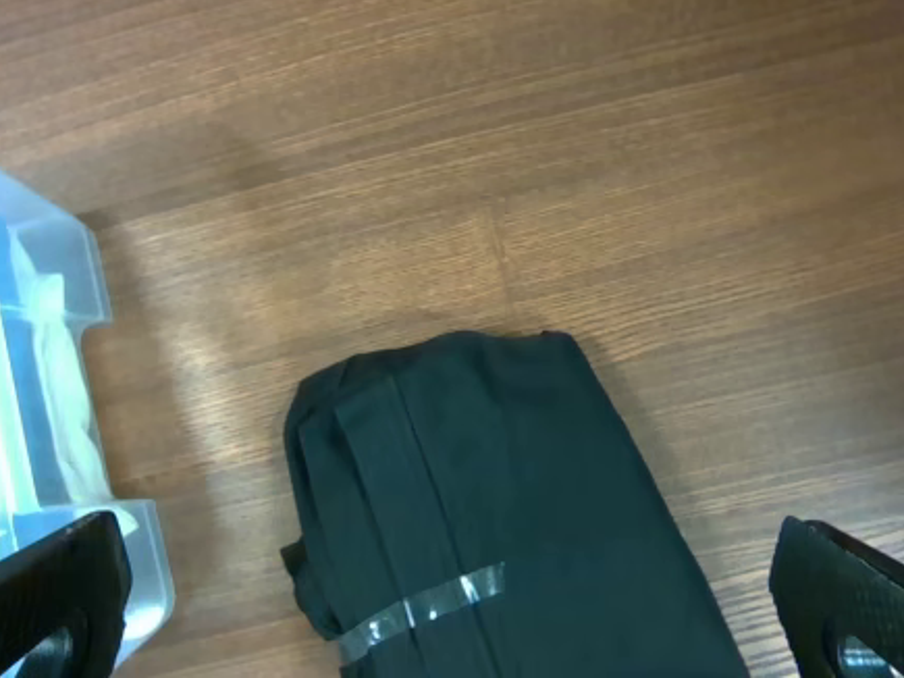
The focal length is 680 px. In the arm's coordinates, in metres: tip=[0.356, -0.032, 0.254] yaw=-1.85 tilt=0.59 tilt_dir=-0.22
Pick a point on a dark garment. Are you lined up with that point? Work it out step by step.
Dark garment: at (464, 460)
Going straight down, the gripper lands at: (484, 452)
Offset right in the image ≈ -0.009 m
Offset up in the image ≈ -0.004 m
Image right, in the arm's axes = (cos(yaw), sin(yaw)) = (cos(-1.85), sin(-1.85)) = (-0.276, -0.961)
Image up, in the arm's axes = (-sin(yaw), cos(yaw)) = (0.961, -0.276)
Move = offset right · image right + offset up · image up = -0.009 · (-0.276, -0.961) + (-0.004) · (0.961, -0.276) = (-0.001, 0.010) m
Goal = tip + move = (0.356, -0.032) + (-0.001, 0.010) = (0.355, -0.022) m
Length of the move = √((-0.001)² + 0.010²) = 0.010 m
Lined up (within 0.02 m)? 0.010 < 0.02, so yes
